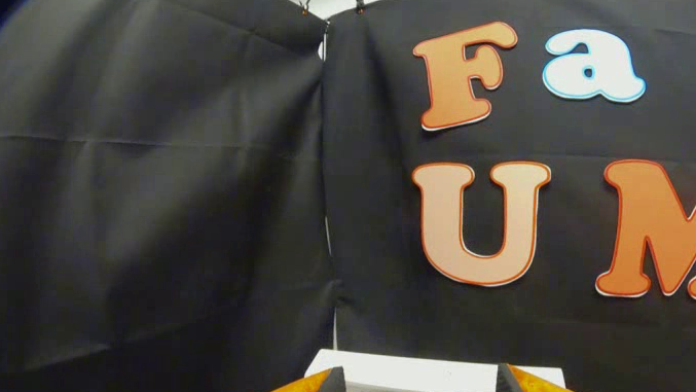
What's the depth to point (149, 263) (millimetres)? 537 millimetres
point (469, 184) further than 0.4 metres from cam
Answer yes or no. yes
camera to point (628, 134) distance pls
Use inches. 18.4 inches
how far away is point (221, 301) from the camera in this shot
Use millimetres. 663 millimetres
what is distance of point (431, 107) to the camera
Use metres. 0.803 metres
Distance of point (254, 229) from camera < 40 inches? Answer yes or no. yes
